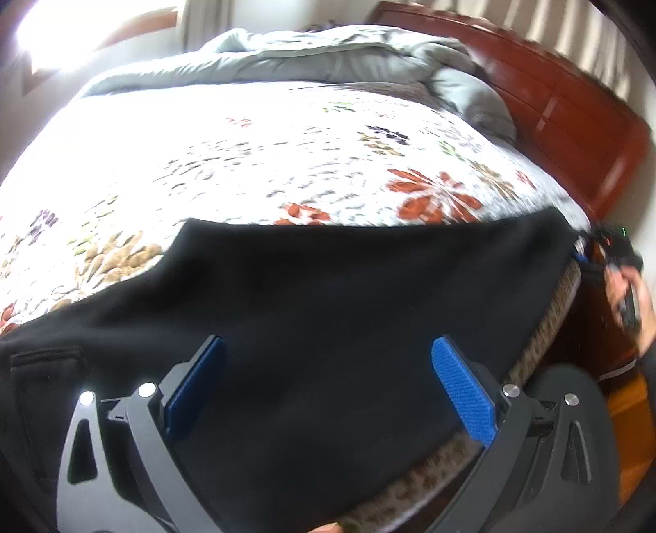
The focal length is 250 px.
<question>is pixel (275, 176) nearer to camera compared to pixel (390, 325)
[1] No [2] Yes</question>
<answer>1</answer>
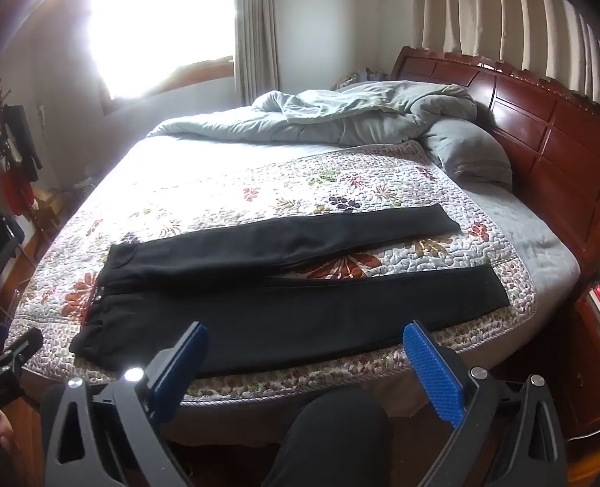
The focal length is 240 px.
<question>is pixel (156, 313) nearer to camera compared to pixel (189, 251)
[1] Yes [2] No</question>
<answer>1</answer>
